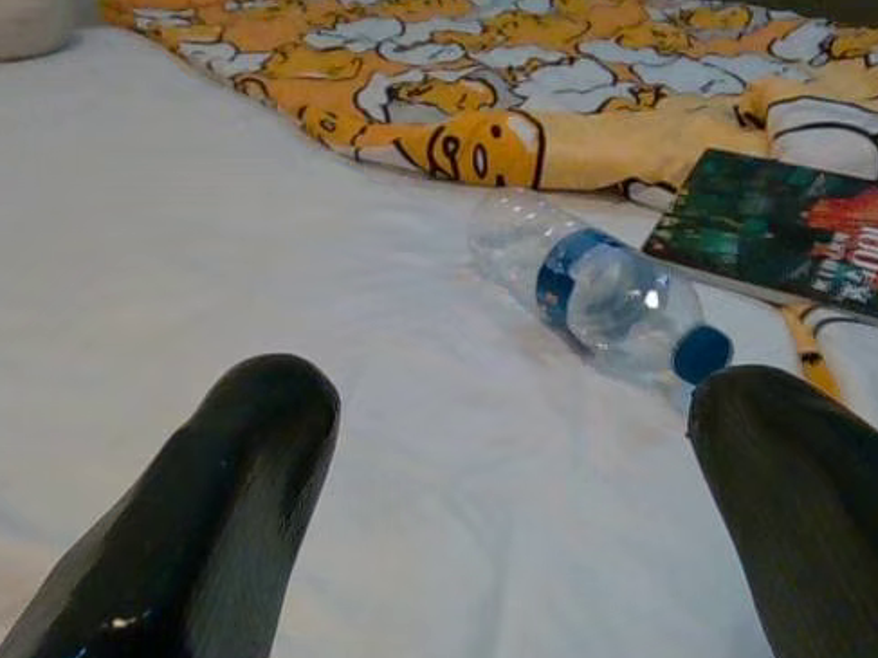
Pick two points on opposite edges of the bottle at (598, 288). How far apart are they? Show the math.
Real size: about 6.2 cm
Endpoints: (569, 334), (628, 245)
Size in pixels = sqrt((628 - 569)^2 + (334 - 245)^2) = 107 px
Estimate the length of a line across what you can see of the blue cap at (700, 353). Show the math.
Real size: about 3.1 cm
Endpoints: (679, 376), (722, 332)
Size in pixels = sqrt((722 - 679)^2 + (376 - 332)^2) = 62 px
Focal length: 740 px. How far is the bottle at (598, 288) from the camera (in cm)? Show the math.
Distance = focal length * real size / size in pixels = 740 * 6.2 / 107 = 42.9 cm
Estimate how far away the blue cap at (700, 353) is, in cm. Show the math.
Distance = focal length * real size / size in pixels = 740 * 3.1 / 62 = 37.0 cm
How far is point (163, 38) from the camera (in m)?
1.004
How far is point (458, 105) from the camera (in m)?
0.759
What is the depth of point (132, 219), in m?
0.586
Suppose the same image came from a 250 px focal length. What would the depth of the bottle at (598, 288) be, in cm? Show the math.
Distance = focal length * real size / size in pixels = 250 * 6.2 / 107 = 14.5 cm
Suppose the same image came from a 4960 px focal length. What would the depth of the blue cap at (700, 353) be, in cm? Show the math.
Distance = focal length * real size / size in pixels = 4960 * 3.1 / 62 = 248.0 cm
